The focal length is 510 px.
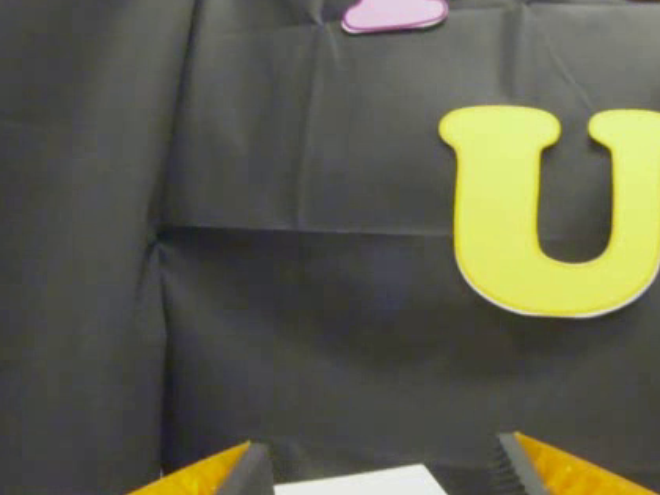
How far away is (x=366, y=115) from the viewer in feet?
2.534

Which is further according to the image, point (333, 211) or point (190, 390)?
point (190, 390)

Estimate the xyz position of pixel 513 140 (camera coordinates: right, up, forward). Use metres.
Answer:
(0.261, 0.174, 0.670)

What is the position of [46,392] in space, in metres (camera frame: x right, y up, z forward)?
(-0.452, -0.259, 0.674)

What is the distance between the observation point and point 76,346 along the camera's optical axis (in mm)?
731

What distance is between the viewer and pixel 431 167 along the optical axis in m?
0.724

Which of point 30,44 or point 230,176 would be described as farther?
point 230,176

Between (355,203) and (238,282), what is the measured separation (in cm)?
25.3

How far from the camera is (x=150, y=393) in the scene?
85.9 centimetres

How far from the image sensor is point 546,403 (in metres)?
0.649

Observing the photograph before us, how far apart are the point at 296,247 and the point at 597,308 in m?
0.470

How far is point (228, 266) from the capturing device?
0.845m

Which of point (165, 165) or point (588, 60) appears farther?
point (165, 165)

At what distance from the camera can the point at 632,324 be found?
0.601m

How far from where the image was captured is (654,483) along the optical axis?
57.5 centimetres

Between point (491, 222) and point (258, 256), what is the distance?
0.378 metres

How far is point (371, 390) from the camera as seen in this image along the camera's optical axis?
2.460 feet

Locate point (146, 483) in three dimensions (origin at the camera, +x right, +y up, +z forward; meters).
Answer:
(-0.361, -0.513, 0.825)

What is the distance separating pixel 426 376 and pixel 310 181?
1.283ft

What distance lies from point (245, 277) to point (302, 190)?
0.189 metres

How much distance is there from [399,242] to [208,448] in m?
0.573
